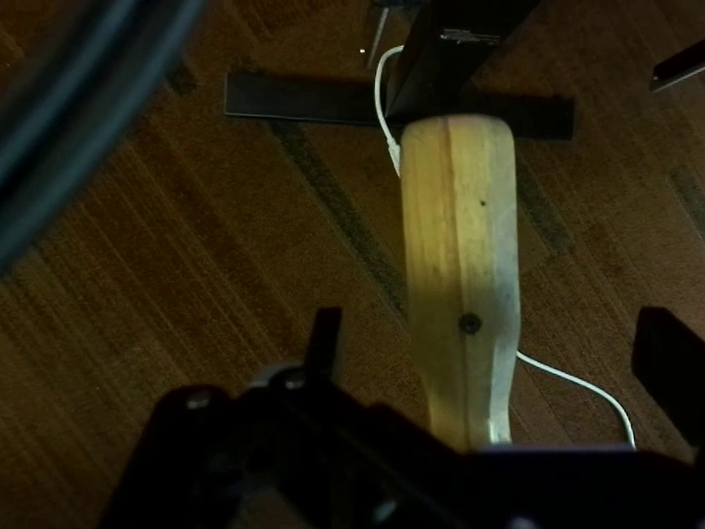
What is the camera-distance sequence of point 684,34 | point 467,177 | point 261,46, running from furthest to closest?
point 684,34 > point 261,46 > point 467,177

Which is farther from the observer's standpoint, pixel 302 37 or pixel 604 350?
pixel 604 350

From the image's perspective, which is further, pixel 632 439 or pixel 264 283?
pixel 632 439

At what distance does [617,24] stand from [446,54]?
66.9 centimetres

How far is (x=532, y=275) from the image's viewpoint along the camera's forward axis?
1051 mm

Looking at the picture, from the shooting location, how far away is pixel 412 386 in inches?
41.07

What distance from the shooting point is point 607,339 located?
1.070 metres

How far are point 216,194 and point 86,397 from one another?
0.432 meters

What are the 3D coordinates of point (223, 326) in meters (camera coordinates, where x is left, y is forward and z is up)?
(0.237, 1.011, -0.115)

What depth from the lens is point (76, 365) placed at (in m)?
0.993

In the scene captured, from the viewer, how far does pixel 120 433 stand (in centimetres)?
100.3

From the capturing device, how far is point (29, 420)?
0.989 metres

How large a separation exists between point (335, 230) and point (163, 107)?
0.374 meters

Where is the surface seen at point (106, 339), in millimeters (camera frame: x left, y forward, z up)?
(440, 995, -134)

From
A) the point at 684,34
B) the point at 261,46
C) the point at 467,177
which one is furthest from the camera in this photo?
the point at 684,34

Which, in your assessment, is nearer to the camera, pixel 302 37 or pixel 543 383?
pixel 302 37

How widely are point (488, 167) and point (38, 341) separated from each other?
1032mm

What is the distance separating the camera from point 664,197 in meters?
1.061

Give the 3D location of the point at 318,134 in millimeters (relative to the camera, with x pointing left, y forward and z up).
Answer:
(62, 1006, 241)

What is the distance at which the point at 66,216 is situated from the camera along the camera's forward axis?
0.982 meters

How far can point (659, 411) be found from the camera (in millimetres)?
1086

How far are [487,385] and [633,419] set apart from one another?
1.105 metres

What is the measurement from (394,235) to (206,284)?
0.360 m
